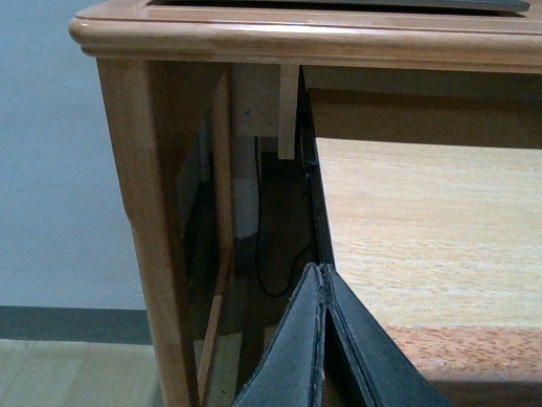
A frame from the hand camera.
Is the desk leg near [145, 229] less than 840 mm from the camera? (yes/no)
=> Yes
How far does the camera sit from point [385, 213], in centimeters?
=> Close to 23.4 cm.
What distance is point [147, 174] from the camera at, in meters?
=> Approximately 0.343 m.
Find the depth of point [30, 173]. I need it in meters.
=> 0.685 m, roughly.
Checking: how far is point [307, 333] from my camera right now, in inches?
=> Roughly 3.0 in.
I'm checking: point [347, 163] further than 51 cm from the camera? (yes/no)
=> No
